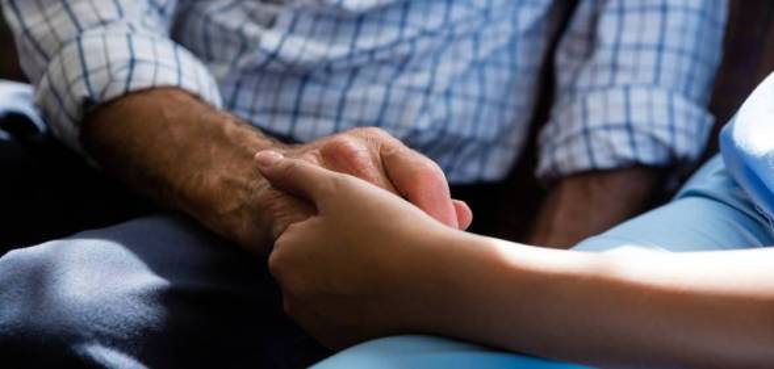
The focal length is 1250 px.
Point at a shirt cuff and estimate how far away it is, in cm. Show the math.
Position in the image: (114, 76)
Opposite edges: (37, 93), (196, 59)
Span in pixels = √((196 − 37)² + (93 − 59)²) = 163 px
True span ≈ 12.0 cm
Distance = focal length × true span ÷ span in pixels = 1250 × 12.0 ÷ 163 = 92.0 cm
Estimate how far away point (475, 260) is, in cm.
63.2
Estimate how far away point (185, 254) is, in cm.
77.4
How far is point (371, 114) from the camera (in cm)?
102.4
